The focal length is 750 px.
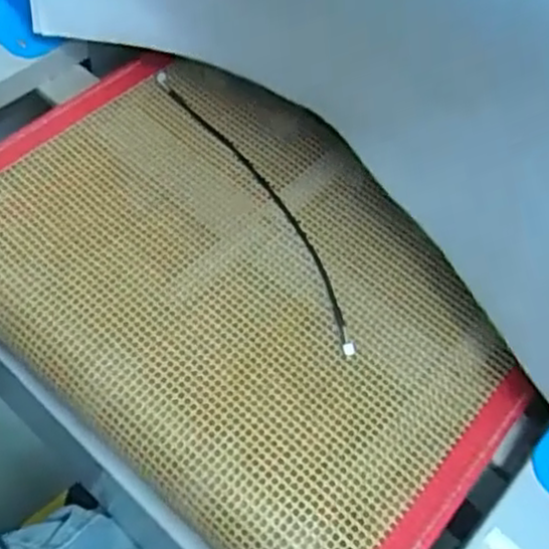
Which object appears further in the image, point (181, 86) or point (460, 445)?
point (181, 86)

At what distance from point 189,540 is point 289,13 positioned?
329 mm

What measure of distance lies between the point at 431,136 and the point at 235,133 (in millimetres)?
177

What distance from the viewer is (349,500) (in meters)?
0.432

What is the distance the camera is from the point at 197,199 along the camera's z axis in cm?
53.1

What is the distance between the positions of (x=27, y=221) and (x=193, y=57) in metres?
0.170

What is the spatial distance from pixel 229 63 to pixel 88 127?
11.6 cm

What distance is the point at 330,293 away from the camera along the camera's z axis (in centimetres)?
50.6

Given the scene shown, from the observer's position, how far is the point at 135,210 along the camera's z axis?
518mm

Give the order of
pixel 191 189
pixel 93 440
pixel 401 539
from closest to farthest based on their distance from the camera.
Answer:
pixel 401 539
pixel 93 440
pixel 191 189

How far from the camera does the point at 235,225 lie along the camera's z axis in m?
0.524

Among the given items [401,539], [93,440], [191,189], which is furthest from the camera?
[191,189]

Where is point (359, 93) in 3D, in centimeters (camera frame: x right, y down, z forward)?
(5.4, -11.6, 47.8)

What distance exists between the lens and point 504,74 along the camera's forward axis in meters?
0.374

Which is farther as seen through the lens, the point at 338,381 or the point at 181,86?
the point at 181,86

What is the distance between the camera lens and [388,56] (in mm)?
436

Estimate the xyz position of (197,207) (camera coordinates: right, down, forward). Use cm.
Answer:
(-5.5, -4.7, 52.7)

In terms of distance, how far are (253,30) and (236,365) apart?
0.729 feet

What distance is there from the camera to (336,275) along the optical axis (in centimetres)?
51.9

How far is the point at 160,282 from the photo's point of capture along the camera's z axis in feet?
1.628

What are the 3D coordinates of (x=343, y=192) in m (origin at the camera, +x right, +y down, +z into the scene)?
(0.050, -0.060, 0.549)

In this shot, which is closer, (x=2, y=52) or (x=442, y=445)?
(x=442, y=445)
